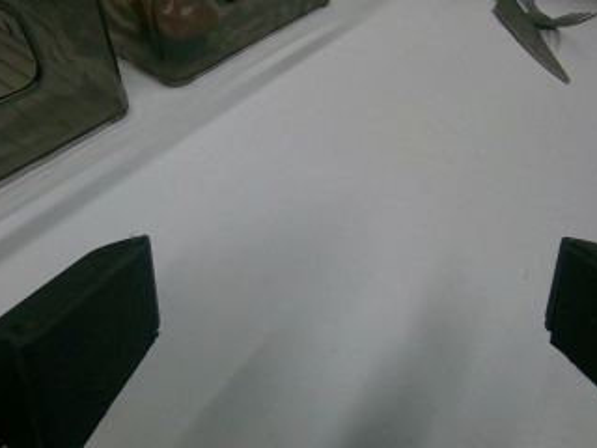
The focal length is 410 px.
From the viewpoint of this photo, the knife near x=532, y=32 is 27.8 cm away.
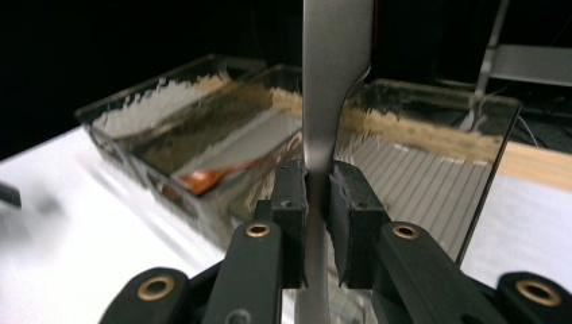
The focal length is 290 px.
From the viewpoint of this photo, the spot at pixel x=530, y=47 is 122.3 cm away.
